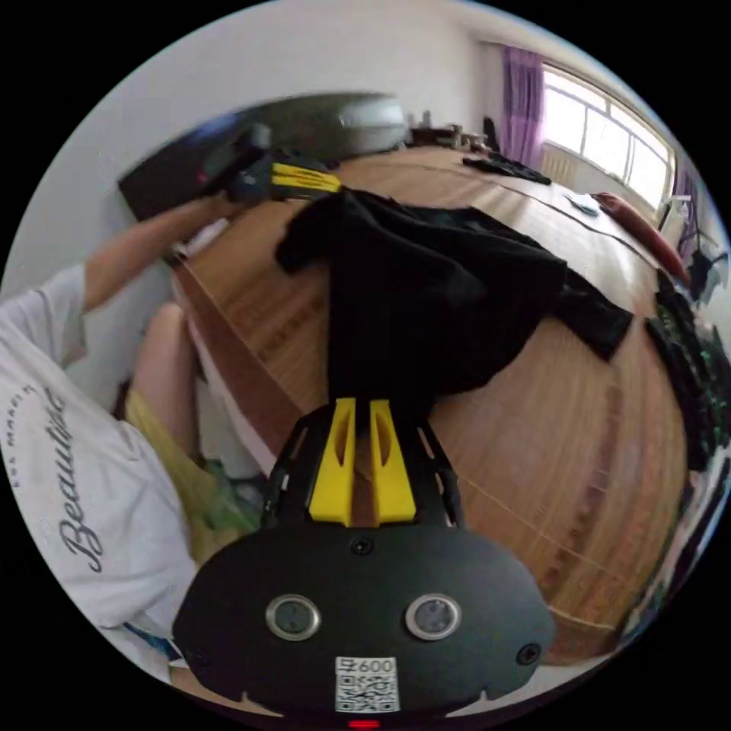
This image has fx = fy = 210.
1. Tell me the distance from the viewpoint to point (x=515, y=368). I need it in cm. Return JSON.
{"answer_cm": 31.5}
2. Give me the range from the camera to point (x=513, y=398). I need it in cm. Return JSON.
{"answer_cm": 29.5}
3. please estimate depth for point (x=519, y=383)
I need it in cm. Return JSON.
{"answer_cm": 30.3}
